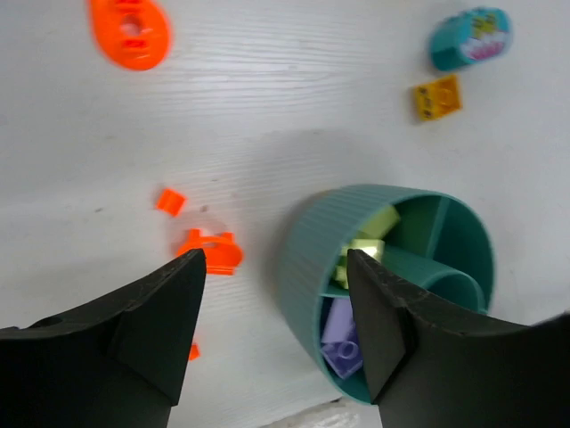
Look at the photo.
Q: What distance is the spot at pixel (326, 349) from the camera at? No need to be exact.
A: The depth is 9 in.
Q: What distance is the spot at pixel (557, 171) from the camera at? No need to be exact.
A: The depth is 16 in.
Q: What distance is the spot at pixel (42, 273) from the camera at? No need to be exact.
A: The depth is 9 in.
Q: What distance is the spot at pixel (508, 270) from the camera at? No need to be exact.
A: The depth is 16 in.
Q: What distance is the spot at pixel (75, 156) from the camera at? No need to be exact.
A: The depth is 9 in.
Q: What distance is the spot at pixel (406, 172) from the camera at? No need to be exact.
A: The depth is 13 in.
